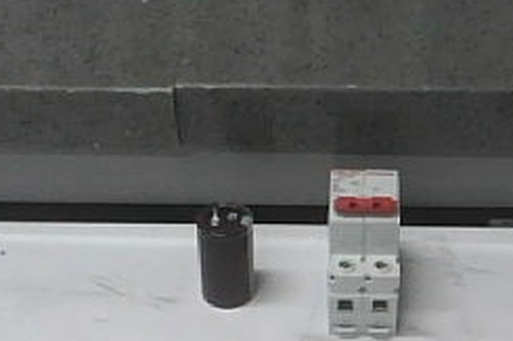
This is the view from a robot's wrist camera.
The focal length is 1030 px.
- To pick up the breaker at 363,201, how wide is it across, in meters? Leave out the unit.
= 0.034
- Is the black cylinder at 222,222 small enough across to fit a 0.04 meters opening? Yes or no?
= Yes
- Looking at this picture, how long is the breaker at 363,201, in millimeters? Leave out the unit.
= 83
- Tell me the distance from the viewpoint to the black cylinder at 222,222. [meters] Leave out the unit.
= 0.528
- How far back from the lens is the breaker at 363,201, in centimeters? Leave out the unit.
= 50.5
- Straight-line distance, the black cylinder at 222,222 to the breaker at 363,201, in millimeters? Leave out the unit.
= 75
